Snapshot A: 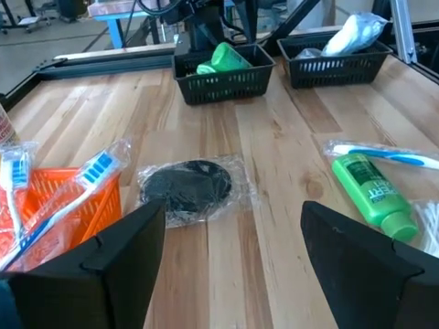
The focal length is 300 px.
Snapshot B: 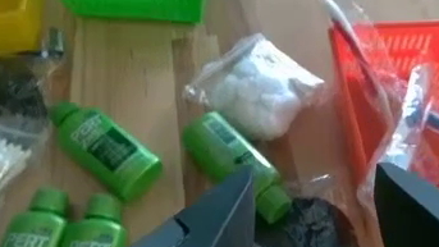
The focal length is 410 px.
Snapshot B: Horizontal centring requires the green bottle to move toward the right.
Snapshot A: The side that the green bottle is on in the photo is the right.
